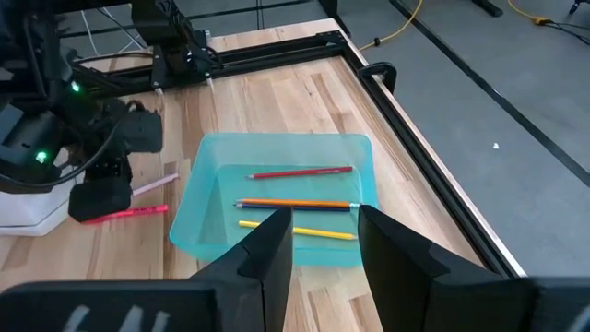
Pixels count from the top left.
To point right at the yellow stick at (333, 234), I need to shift 33 millimeters right and 182 millimeters down.
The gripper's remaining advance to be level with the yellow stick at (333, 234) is 265 millimeters.
